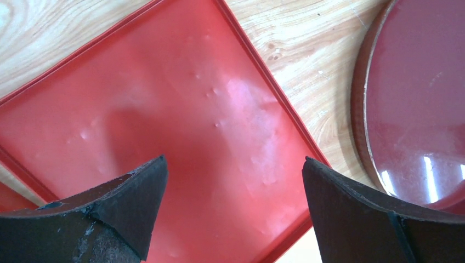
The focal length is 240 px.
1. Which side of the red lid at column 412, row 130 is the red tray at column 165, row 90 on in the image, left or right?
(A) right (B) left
(B)
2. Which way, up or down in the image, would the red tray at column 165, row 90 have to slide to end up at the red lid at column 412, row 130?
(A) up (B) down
(B)
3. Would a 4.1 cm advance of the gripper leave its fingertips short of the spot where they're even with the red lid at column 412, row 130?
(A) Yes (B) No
(A)
